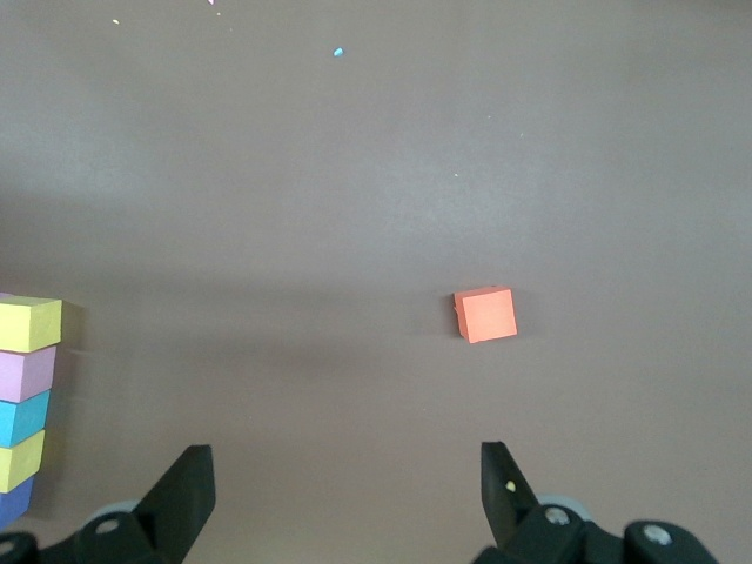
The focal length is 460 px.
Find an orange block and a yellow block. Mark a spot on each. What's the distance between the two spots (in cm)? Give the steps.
Orange block: at (484, 308), depth ≈ 56.7 cm
Yellow block: at (29, 320), depth ≈ 56.5 cm
Offset in the image plane ≈ 57.0 cm
Depth offset = 56.7 - 56.5 = 0.2 cm
Distance = √(offset in the image plane² + depth offset²) = √(57.0² + 0.2²) = 57.0 cm
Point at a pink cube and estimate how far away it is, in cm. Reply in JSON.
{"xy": [25, 370], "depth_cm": 58.0}
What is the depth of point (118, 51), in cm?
58.7
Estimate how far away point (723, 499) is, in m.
0.658
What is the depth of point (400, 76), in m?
0.592
